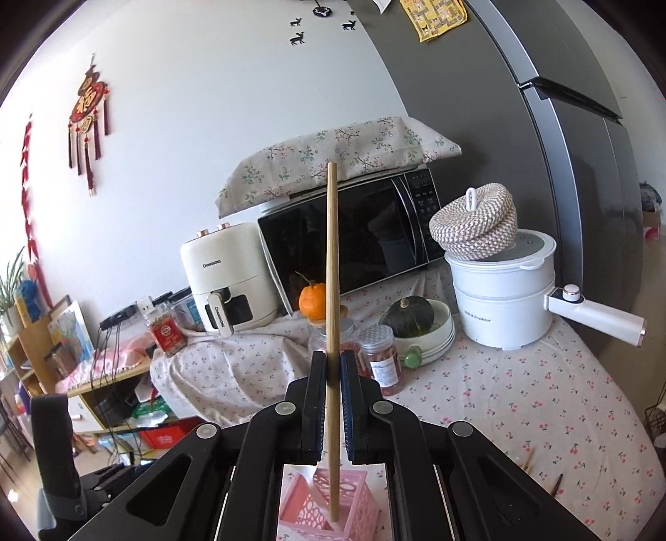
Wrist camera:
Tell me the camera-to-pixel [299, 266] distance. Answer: 59.0 cm
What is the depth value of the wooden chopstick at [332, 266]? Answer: 14.4 cm
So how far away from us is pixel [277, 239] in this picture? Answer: 56.1 cm
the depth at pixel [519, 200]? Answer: 48.8 cm
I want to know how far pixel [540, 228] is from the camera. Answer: 45.2 cm
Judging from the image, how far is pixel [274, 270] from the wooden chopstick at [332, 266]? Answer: 46.2 cm
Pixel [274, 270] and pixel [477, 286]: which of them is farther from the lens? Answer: pixel [274, 270]
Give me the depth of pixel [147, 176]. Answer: 72.1 cm
